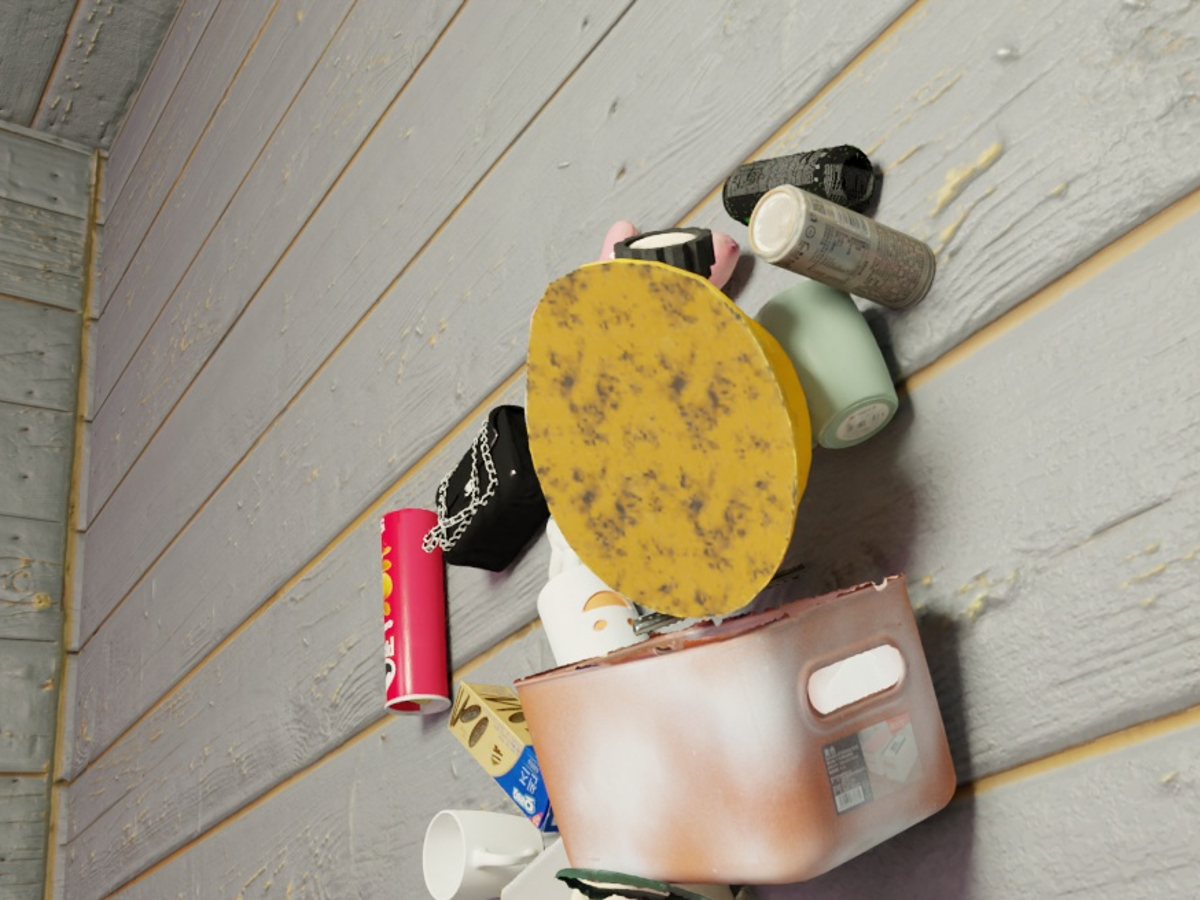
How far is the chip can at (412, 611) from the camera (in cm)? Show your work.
Edges: (412, 508), (418, 714)
Real size across the view ≈ 22.8 cm
Size in the image = √((418 − 412)² + (714 − 508)²) = 206 px
Focal length ≈ 1260 px
Distance from the camera = focal length × real size / size in the image = 1260 × 22.8 / 206 = 139.5 cm
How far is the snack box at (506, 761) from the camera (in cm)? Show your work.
Edges: (451, 710), (556, 829)
Real size across the view ≈ 14.9 cm
Size in the image = √((556 − 451)² + (829 − 710)²) = 159 px
Distance from the camera = focal length × real size / size in the image = 1260 × 14.9 / 159 = 118.1 cm
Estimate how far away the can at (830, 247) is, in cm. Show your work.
Edges: (752, 213), (932, 285)
Real size across the view ≈ 13.5 cm
Size in the image = √((932 − 752)² + (285 − 213)²) = 194 px
Distance from the camera = focal length × real size / size in the image = 1260 × 13.5 / 194 = 87.7 cm
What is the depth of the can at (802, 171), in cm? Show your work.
Edges: (722, 191), (881, 177)
Real size across the view ≈ 12.5 cm
Size in the image = √((881 − 722)² + (191 − 177)²) = 160 px
Distance from the camera = focal length × real size / size in the image = 1260 × 12.5 / 160 = 98.4 cm
